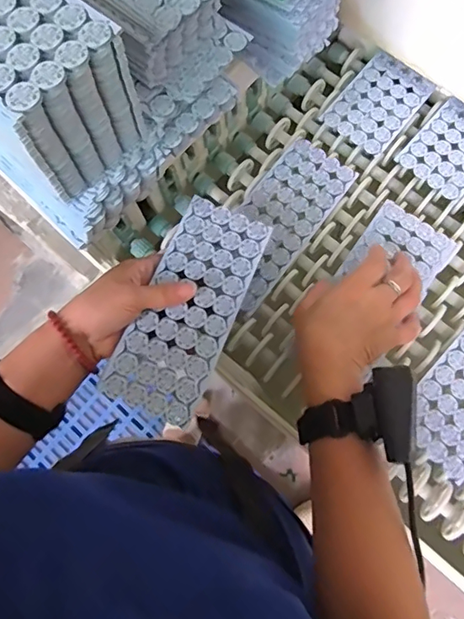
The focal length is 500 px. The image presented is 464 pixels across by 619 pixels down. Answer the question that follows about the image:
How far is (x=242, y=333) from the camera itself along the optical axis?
525 mm

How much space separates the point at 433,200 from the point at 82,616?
0.500 m

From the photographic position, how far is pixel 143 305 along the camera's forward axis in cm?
43.8

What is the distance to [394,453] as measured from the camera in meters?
0.382

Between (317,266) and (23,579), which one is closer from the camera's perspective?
(23,579)

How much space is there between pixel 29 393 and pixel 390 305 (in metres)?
0.318

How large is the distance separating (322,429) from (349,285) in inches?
4.93

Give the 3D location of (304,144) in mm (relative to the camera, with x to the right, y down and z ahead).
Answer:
(83, -190, 554)

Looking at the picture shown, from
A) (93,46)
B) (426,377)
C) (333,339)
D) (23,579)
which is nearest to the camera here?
(23,579)

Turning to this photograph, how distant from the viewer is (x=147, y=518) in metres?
0.312

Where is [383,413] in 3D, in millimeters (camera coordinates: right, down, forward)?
(115, 77, 388)

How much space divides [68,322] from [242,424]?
106.0 centimetres

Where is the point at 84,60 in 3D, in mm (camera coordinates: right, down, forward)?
(-84, -143, 276)

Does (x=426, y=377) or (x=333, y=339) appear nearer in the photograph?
(x=333, y=339)

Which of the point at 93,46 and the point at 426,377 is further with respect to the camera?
the point at 426,377

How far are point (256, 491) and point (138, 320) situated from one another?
0.615 feet

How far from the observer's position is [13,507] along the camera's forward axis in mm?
271

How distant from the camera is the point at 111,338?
446 mm

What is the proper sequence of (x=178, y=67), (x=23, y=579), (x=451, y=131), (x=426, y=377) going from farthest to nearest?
(x=451, y=131) → (x=426, y=377) → (x=178, y=67) → (x=23, y=579)

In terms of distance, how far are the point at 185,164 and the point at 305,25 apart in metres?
0.188

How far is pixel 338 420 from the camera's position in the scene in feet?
1.341

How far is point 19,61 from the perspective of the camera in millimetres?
276

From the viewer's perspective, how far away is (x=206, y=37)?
38.8 centimetres
